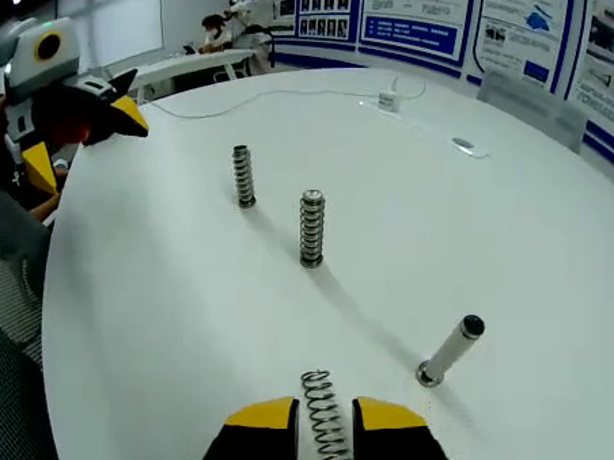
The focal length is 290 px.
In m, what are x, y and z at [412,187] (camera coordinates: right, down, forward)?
(0.112, -0.047, 0.292)

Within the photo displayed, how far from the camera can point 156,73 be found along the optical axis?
164.5cm

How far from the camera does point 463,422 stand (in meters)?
0.113

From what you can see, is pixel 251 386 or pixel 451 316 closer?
pixel 251 386

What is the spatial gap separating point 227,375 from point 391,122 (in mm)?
461

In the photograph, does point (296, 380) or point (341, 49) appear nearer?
point (296, 380)

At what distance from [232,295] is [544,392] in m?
0.224

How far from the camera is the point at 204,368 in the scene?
0.469ft

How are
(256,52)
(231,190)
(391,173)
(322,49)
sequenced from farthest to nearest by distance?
(322,49)
(256,52)
(391,173)
(231,190)

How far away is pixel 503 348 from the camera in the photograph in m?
0.147

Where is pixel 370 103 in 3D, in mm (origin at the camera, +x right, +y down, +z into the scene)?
(126, -267, 549)

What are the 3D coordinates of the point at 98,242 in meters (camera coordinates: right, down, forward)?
(-0.205, 0.005, 0.227)

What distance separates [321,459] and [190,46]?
12.147 feet

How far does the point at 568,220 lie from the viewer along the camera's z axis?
0.896 ft

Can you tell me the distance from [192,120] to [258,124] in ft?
0.491

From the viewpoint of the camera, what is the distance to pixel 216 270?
7.91 inches

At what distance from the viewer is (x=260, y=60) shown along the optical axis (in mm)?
2249

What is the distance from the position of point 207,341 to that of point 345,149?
28.5cm

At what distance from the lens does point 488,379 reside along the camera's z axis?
13.2 centimetres

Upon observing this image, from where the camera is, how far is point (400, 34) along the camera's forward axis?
205.5cm

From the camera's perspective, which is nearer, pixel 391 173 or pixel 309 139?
pixel 391 173

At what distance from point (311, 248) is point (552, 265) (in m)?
0.240

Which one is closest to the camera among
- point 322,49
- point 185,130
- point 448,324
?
point 448,324
